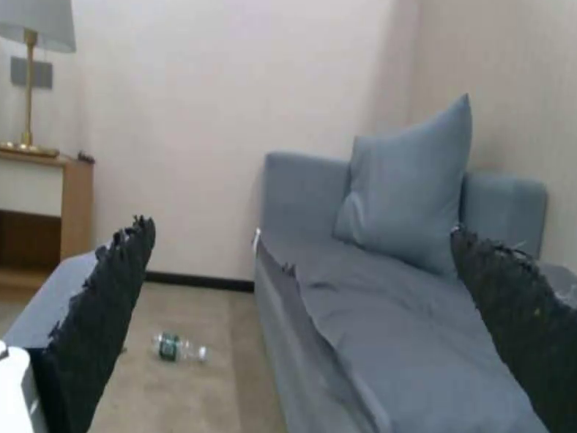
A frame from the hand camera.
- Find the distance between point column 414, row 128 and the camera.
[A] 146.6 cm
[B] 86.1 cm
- A
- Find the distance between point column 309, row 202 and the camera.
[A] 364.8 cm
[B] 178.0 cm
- B
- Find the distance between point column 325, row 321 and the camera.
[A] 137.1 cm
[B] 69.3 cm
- B
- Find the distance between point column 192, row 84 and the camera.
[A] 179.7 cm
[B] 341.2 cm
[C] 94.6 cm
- A
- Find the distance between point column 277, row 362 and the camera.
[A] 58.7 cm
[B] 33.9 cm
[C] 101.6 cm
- C
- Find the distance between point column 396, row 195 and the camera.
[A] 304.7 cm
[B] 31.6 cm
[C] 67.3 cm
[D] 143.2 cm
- D
